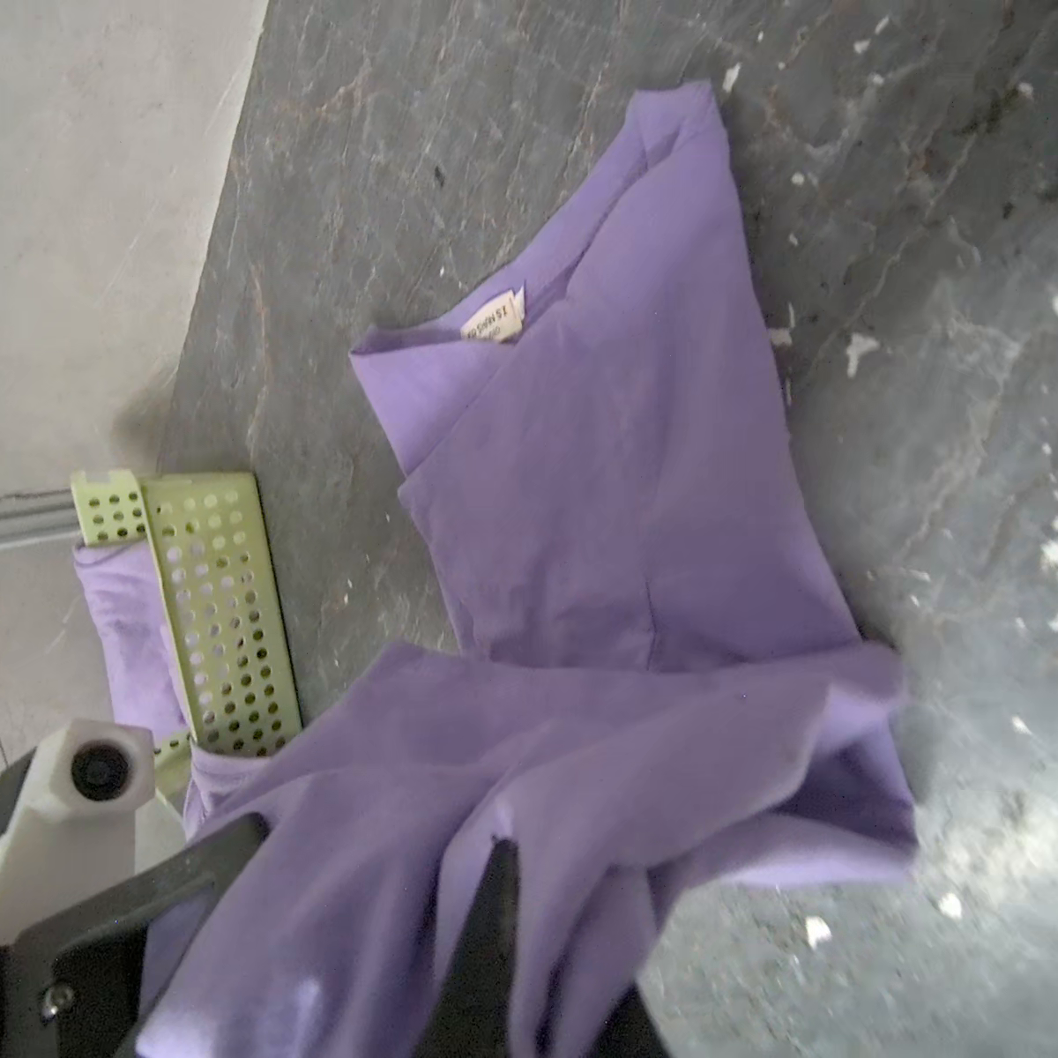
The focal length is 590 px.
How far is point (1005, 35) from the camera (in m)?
0.14
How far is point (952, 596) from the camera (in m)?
0.17
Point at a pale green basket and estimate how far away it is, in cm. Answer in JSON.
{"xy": [193, 516], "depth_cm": 42.5}
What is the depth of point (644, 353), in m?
0.22
